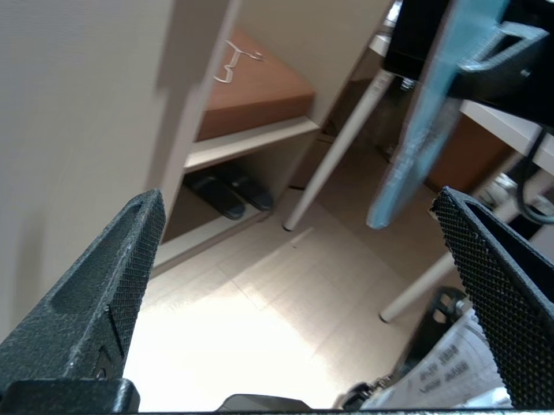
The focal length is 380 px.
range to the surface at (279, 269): 1.26 m
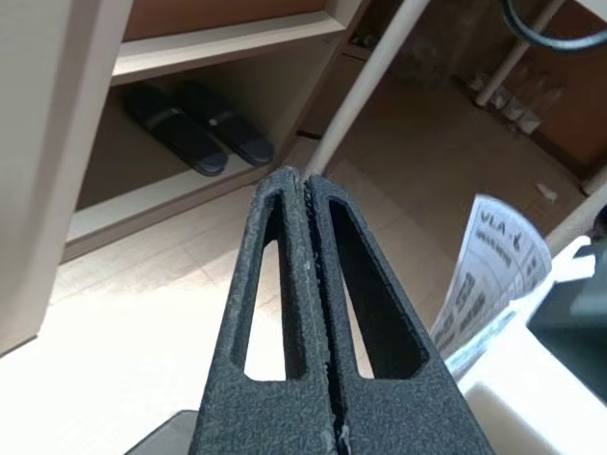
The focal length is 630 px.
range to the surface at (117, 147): 1.23 m
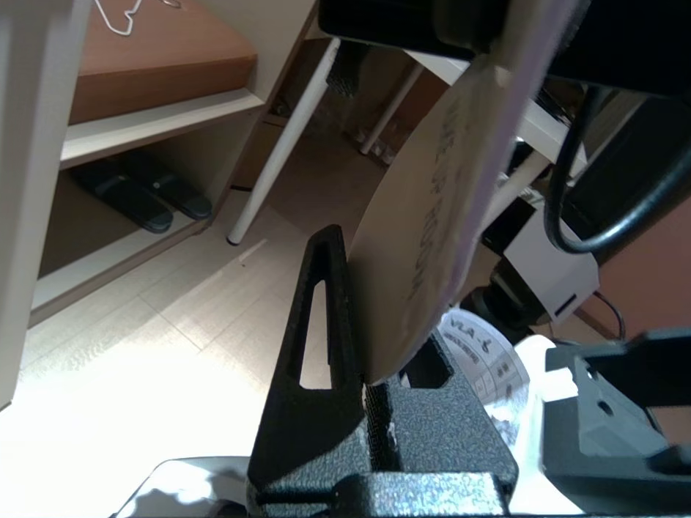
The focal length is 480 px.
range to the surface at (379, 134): 2.15 m
